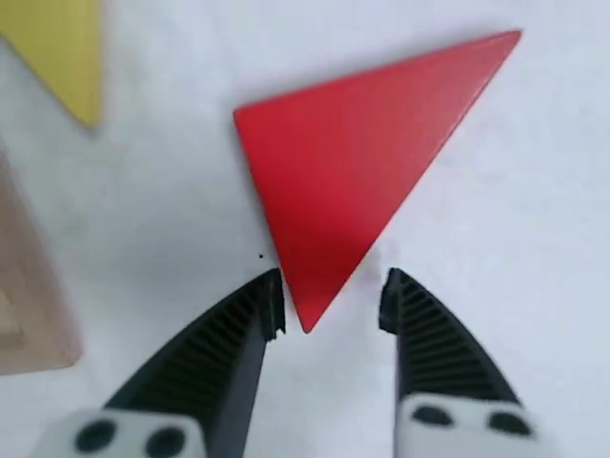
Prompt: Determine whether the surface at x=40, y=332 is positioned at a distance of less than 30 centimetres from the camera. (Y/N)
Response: Y

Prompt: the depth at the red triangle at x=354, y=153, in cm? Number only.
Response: 11.0

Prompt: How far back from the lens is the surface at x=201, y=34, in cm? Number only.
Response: 10.6

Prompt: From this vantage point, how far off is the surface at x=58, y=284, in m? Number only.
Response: 0.132

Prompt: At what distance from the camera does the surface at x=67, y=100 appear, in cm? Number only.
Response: 10.5

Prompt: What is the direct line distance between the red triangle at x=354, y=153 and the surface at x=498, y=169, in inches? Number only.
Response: 1.6

